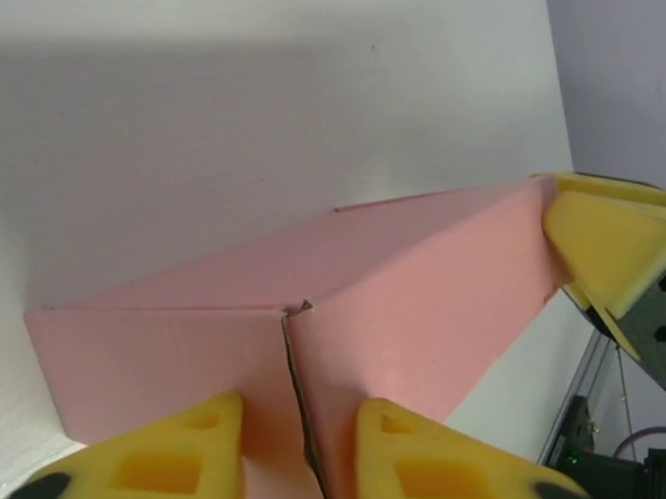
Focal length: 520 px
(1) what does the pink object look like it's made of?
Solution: it looks like it's made of thin cardboard.
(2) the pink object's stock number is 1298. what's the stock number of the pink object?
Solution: 1298
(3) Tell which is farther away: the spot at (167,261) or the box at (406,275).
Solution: The spot at (167,261)
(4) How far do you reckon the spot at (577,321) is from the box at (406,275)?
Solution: 53.6 centimeters
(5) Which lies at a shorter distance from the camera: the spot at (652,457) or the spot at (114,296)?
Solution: The spot at (114,296)
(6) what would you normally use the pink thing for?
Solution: packing or storing things
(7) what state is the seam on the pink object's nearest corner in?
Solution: slightly gaping
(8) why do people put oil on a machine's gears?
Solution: oil cuts down friction so the gears run smoothly and wear out more slowly.
